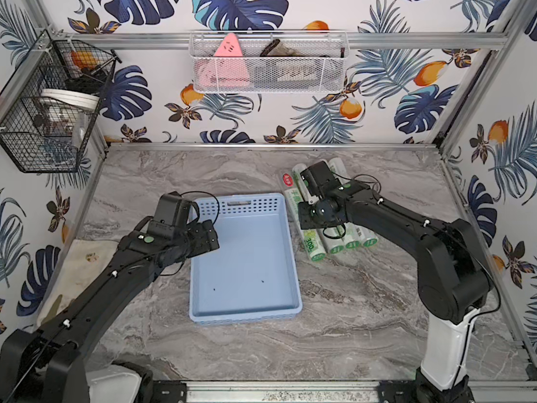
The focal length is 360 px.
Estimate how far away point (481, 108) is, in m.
1.089
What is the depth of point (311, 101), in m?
1.154
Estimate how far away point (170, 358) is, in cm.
81.7
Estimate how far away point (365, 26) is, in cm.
95.9
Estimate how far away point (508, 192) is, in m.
0.967
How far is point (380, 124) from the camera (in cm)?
122.2
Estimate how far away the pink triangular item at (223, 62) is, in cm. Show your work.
Edges: (223, 38), (223, 87)
True size ≈ 12.0 cm
Size in pixels = 87 − 38 = 49 px
Distance = focal length × true size ÷ size in pixels = 360 × 12.0 ÷ 49 = 88.2 cm
